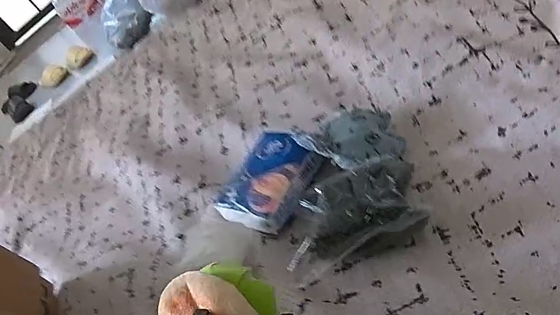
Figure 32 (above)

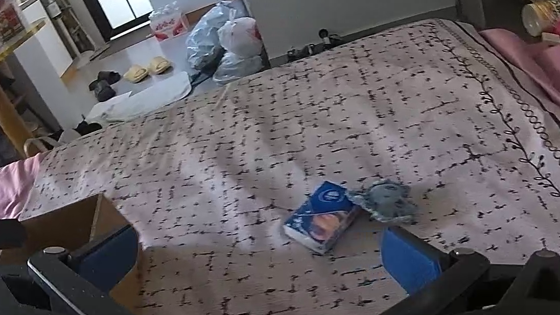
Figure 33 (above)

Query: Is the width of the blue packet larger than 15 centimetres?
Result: nope
